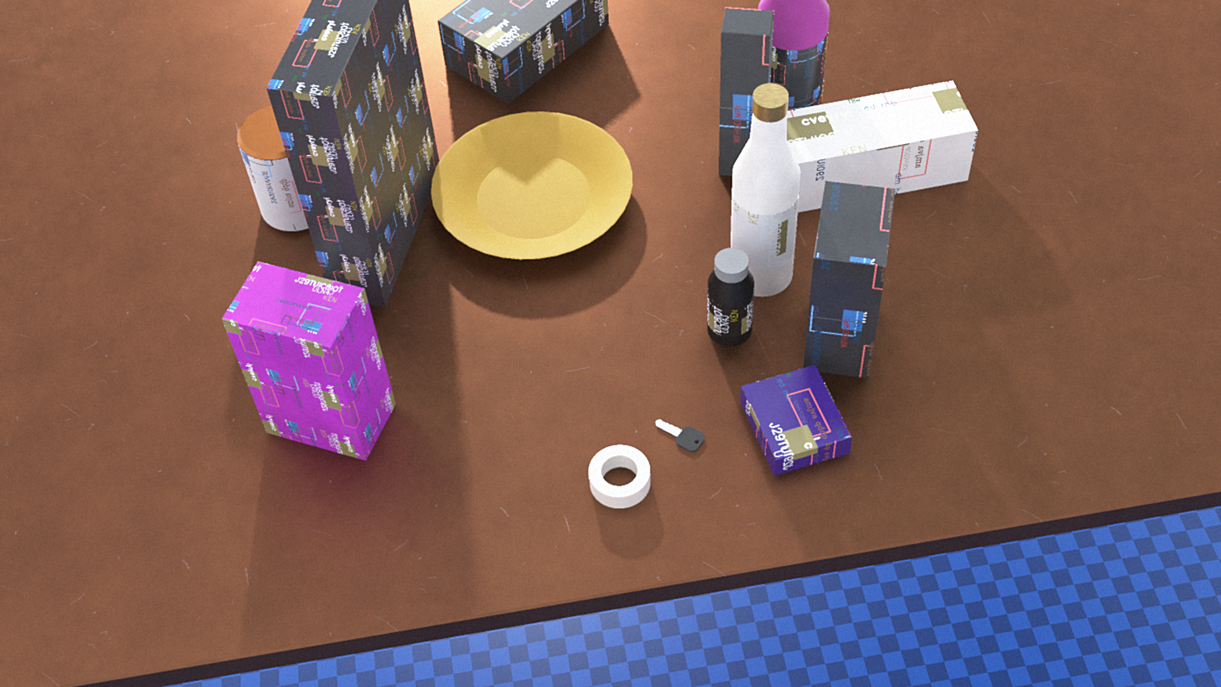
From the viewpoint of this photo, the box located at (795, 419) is 1.3 m away.
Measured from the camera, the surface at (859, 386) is 1.4 m away.
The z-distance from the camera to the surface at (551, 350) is 1.4 m.
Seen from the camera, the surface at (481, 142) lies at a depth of 1.6 m.
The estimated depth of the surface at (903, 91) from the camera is 1.5 m.
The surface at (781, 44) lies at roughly 1.5 m from the camera.
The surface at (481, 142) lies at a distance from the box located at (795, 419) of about 0.5 m.
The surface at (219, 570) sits 1.3 m from the camera.
